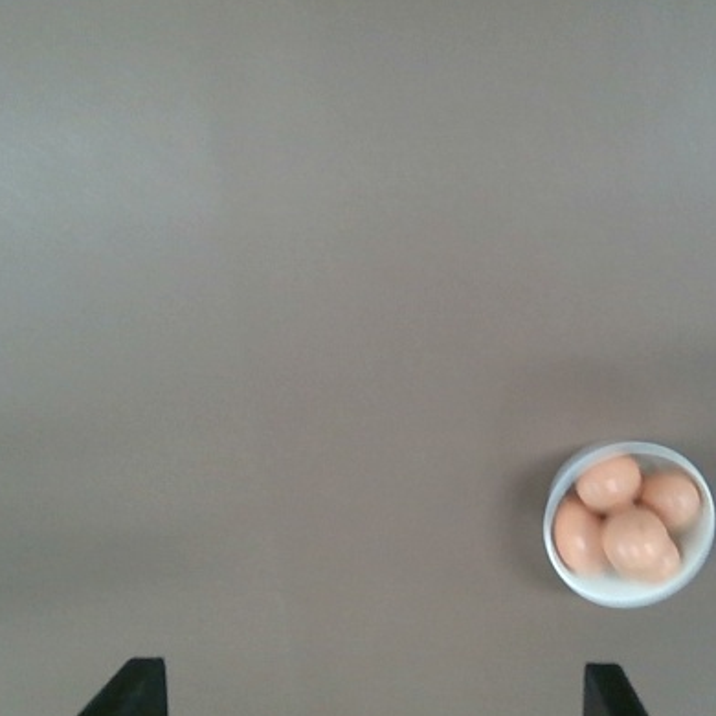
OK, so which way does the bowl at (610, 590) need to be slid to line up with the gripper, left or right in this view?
left
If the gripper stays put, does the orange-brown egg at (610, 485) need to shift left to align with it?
Yep.
